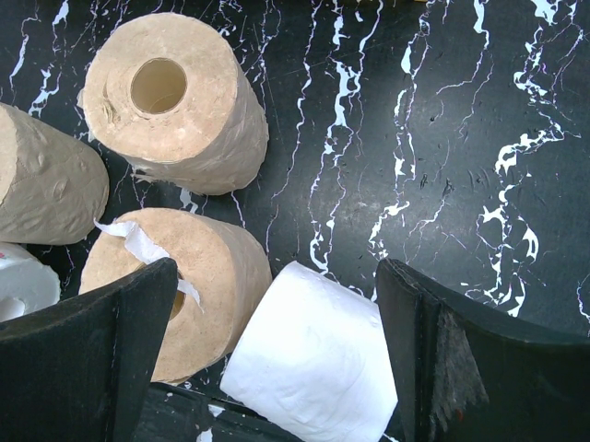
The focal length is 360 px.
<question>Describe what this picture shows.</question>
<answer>Several tan and white paper rolls sit on a black surface with white marble-like veins, with two dark gripper fingers at the lower edge.</answer>
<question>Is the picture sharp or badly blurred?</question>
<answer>Fairly sharp</answer>
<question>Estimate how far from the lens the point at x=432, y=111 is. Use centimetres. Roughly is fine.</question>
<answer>32 centimetres</answer>
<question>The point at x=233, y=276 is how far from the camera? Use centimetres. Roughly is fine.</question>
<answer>22 centimetres</answer>
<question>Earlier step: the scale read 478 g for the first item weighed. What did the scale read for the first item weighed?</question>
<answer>478 g</answer>
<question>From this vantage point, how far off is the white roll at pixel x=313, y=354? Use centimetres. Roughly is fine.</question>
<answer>22 centimetres</answer>
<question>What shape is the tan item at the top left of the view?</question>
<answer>It is a cylinder with a round hole through its center.</answer>
